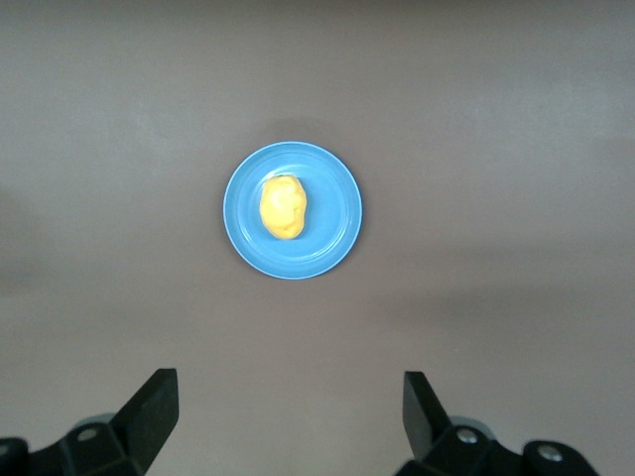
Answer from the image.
On the wrist camera, does the arm need to shift up or down to be pointed dead at the plate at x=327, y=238?
Answer: Needs to go up.
Which direction and how far sideways to align the fingertips with the plate?
Answer: 0.027 m right to line up with the plate.
how much further does the gripper need to advance to be level with the plate
Answer: Around 0.417 m to go.
